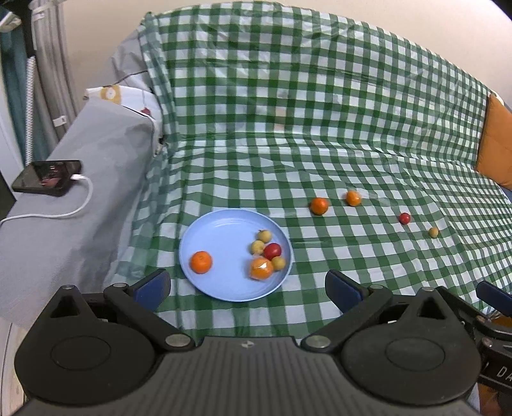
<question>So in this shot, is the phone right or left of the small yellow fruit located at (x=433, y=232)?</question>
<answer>left</answer>
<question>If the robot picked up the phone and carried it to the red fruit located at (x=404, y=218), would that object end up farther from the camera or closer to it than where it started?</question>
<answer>farther</answer>
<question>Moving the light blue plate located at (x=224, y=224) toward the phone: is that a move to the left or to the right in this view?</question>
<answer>left</answer>
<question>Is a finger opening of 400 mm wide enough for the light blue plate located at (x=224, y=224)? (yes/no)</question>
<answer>yes</answer>
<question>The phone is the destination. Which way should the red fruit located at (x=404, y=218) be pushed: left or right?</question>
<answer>left</answer>
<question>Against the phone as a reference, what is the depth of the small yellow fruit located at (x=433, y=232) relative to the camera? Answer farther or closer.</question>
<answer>farther</answer>
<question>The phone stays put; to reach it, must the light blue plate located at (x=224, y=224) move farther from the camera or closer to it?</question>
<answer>closer</answer>
